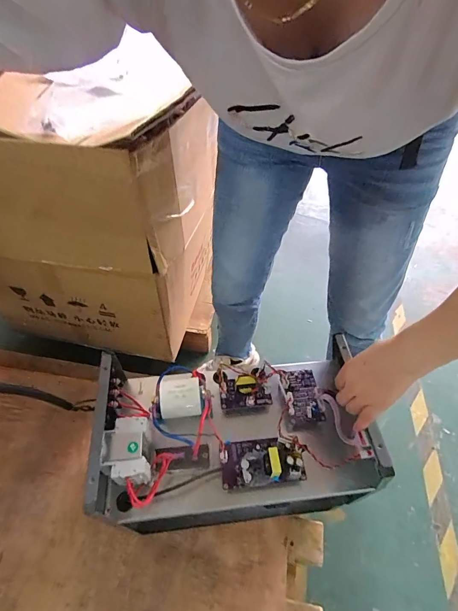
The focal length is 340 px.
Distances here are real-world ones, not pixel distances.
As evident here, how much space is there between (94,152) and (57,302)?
372 millimetres

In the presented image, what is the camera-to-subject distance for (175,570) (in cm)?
63.4

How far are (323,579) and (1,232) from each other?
0.966m

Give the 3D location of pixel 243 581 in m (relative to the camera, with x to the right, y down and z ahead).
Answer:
(0.027, 0.508, 0.623)

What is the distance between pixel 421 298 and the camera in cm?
152.2

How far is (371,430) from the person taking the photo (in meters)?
0.466

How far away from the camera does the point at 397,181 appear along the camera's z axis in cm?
50.0

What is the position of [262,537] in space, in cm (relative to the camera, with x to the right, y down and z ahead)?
(6.6, 45.5, 66.4)

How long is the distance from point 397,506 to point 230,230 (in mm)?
768

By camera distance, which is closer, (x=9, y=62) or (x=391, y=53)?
(x=391, y=53)

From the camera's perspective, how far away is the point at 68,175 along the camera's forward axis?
0.603 m

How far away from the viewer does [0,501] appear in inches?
27.24

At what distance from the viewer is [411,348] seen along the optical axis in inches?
15.75

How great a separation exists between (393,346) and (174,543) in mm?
569

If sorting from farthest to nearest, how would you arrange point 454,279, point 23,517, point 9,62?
point 454,279
point 23,517
point 9,62

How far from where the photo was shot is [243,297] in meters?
0.690

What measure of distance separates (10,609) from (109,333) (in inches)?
21.40

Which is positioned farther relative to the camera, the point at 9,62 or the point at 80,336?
the point at 80,336

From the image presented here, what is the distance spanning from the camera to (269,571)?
63.1cm

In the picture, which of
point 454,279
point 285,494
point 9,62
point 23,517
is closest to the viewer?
point 9,62

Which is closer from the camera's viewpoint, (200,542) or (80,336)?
(200,542)

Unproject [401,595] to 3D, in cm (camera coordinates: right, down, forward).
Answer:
(36.6, 61.6, 72.0)

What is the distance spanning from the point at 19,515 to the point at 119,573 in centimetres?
23.4
